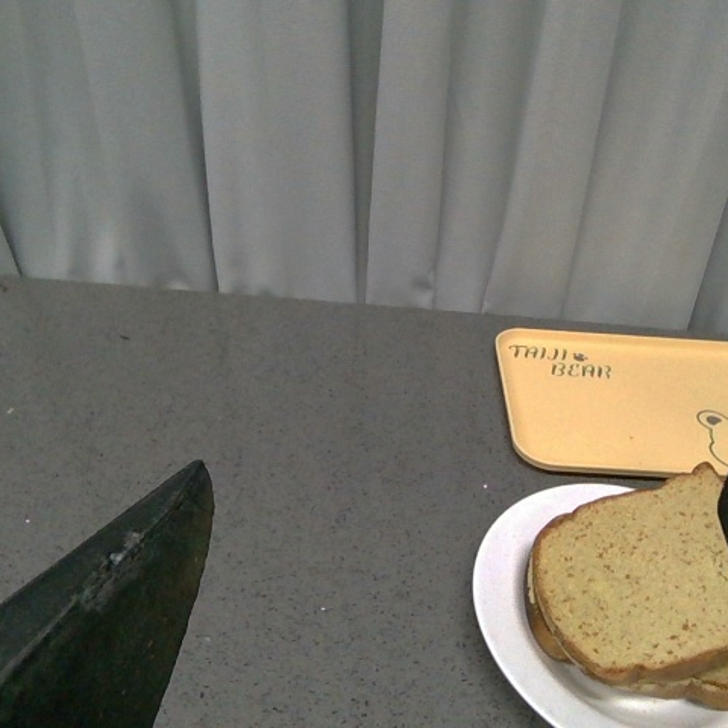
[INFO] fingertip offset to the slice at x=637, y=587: right 125 mm; down 216 mm; forward 161 mm
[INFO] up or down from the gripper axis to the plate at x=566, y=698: down
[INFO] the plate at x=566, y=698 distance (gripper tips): 289 mm
